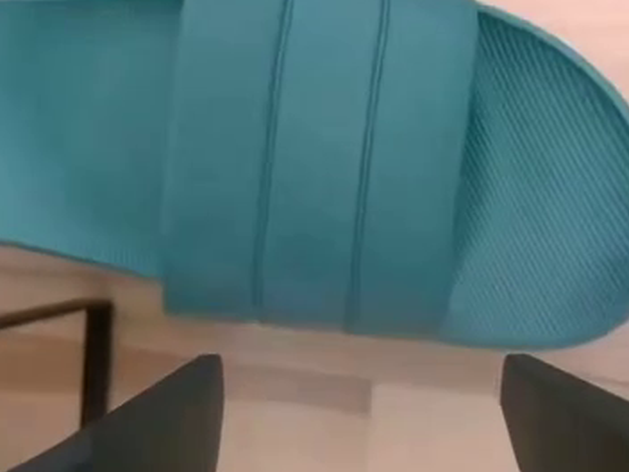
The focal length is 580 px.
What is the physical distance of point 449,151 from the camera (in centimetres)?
14.3

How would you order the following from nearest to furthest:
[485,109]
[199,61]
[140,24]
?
[199,61] < [485,109] < [140,24]

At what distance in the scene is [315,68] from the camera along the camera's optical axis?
0.144 metres

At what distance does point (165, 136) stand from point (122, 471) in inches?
5.37

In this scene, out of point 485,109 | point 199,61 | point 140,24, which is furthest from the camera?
point 140,24

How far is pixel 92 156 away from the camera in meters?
0.188

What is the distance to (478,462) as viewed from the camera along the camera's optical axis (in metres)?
0.191

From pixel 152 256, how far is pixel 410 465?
111 millimetres

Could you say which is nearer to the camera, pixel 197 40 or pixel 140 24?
pixel 197 40

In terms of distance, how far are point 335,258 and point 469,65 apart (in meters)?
0.058

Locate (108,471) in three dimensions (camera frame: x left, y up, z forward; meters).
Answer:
(0.023, -0.026, 0.062)

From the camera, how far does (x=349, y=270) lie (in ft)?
0.483

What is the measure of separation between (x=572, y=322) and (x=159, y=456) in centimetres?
12.9

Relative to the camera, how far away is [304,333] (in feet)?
0.665

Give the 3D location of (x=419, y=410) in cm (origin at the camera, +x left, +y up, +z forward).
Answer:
(-3.5, -5.9, 19.5)

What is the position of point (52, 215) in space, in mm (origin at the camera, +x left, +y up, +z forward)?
(84, 6, 188)

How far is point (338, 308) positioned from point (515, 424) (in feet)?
0.200

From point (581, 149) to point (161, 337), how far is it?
0.499ft

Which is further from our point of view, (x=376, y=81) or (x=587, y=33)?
(x=587, y=33)

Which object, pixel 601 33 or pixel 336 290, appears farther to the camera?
pixel 601 33

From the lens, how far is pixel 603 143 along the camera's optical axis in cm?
15.9

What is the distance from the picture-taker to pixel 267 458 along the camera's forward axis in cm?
20.5

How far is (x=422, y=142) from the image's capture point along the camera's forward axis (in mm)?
143
